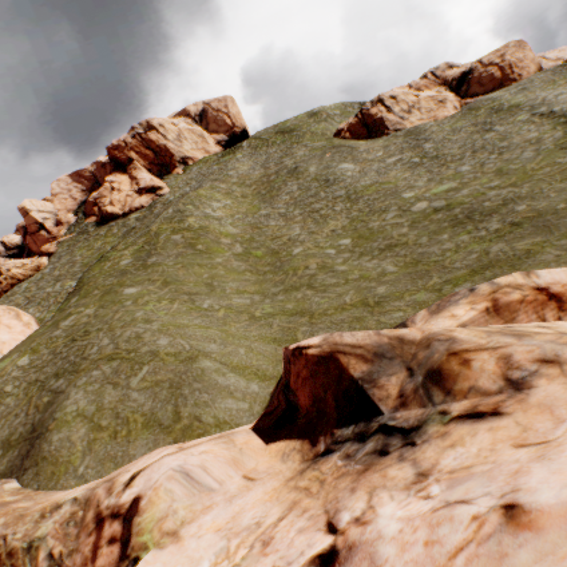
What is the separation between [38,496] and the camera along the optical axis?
1225cm

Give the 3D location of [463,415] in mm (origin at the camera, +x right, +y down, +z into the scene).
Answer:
(3436, 2533, 8071)

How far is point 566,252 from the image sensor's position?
17.1 m

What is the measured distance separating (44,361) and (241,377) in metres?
12.0

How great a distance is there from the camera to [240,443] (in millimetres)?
11517

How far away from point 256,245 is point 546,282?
77.2 ft

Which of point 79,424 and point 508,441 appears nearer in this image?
point 508,441

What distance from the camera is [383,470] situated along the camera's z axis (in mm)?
7603

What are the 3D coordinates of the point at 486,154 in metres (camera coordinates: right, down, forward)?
(15.54, -9.82, 33.65)

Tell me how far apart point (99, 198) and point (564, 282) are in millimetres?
71156

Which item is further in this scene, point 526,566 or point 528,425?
point 528,425

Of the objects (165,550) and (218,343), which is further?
(218,343)

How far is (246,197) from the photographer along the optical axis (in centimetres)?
4947

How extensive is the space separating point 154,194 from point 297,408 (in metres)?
62.2

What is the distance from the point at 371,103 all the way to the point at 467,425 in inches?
2409

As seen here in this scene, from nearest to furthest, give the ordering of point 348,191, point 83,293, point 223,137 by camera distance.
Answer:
point 83,293 < point 348,191 < point 223,137

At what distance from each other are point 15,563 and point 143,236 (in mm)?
30410

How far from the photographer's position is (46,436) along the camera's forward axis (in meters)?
15.0

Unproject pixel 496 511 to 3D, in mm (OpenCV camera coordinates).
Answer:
(2435, 2611, 4756)

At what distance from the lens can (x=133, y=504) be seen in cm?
921

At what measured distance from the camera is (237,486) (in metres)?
9.88

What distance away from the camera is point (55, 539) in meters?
10.0

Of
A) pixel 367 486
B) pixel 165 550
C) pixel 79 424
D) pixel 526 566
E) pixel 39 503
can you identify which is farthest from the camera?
pixel 79 424
